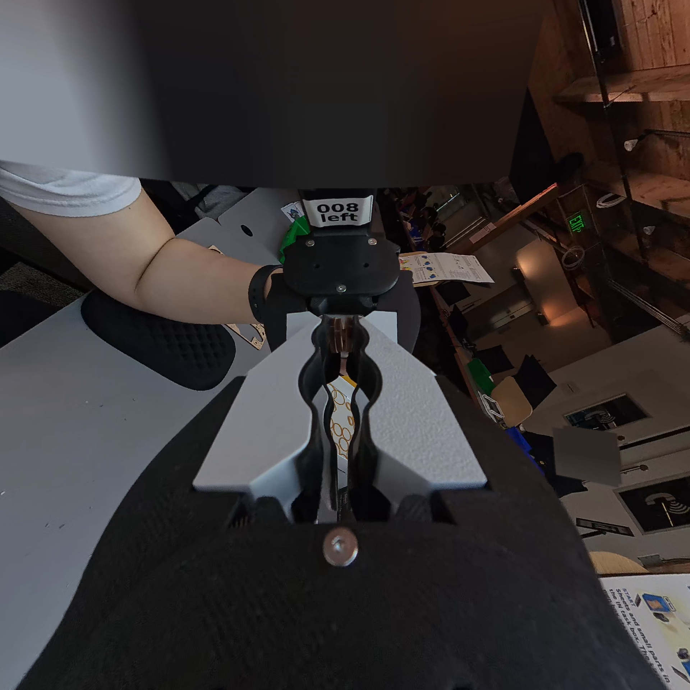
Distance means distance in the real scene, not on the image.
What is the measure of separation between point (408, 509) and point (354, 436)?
0.265 feet

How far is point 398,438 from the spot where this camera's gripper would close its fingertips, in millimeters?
88

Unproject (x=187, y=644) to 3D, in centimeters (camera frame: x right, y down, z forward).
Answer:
(-2.2, 4.2, 4.0)

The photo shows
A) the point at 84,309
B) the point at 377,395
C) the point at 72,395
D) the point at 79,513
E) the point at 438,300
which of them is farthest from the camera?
the point at 438,300

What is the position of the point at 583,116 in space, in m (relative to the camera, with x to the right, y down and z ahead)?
(3.243, -3.116, 3.943)

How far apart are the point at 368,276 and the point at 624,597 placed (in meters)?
0.51

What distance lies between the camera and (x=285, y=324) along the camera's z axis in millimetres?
164

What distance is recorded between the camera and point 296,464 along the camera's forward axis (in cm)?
6.9

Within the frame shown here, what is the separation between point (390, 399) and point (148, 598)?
0.212ft

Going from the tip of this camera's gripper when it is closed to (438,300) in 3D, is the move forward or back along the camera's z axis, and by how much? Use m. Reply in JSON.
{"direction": "forward", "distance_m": 2.817}

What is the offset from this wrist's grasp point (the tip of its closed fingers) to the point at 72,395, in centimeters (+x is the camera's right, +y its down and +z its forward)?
(-26.9, 6.3, 13.4)

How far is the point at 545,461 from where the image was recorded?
213.7 cm

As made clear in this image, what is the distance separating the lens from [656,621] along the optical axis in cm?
33.1

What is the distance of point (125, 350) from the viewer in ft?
1.13

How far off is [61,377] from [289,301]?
0.28m

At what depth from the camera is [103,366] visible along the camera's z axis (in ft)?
1.05

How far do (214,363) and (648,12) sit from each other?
4.65 m

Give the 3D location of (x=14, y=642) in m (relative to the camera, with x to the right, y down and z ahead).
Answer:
(-0.222, 0.200, 0.195)

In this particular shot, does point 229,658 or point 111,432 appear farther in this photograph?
point 111,432

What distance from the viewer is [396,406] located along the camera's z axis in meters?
0.08

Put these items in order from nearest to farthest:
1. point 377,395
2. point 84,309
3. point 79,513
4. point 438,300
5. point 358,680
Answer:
1. point 358,680
2. point 377,395
3. point 79,513
4. point 84,309
5. point 438,300

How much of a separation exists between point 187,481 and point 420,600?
2.04 inches

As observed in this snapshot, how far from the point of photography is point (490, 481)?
0.06m

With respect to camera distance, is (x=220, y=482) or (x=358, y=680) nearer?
(x=358, y=680)

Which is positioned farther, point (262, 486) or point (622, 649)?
point (262, 486)

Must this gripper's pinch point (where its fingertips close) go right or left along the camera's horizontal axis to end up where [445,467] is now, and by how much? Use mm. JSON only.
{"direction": "right", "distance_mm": 25}

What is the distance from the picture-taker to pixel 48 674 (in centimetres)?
4.1
